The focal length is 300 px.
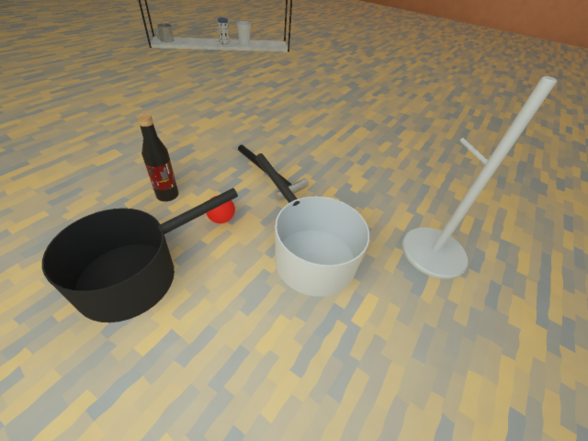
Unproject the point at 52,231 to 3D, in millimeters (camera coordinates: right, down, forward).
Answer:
(-576, 25, 706)

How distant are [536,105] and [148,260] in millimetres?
786

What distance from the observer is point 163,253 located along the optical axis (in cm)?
57.3

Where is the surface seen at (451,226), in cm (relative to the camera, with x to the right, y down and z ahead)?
(35.7, 1.4, 66.9)

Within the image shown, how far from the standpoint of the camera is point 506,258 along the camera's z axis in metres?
0.76

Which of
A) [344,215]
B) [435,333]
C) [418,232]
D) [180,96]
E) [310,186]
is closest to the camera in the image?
[435,333]

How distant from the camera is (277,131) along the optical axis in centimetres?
111.6

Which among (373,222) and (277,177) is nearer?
(277,177)

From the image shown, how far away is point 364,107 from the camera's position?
132.3 cm

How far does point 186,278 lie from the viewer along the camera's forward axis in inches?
25.36

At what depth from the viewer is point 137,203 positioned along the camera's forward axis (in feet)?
2.60

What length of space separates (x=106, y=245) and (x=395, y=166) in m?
0.88

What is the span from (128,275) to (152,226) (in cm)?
11.8

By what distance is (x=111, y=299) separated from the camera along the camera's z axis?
0.51m

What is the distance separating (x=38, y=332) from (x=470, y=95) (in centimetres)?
190.8

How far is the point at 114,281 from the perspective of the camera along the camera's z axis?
62.1 cm

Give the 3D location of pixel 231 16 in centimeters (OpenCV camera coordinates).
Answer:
(-48.6, -157.2, 228.2)

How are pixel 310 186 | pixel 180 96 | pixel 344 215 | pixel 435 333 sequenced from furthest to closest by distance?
pixel 180 96 → pixel 310 186 → pixel 344 215 → pixel 435 333

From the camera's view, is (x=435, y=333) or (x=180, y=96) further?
(x=180, y=96)

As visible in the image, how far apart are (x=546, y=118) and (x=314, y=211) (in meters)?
1.41

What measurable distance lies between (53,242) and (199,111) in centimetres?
79.3

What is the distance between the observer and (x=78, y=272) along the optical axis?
618 mm

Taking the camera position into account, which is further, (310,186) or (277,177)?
(310,186)
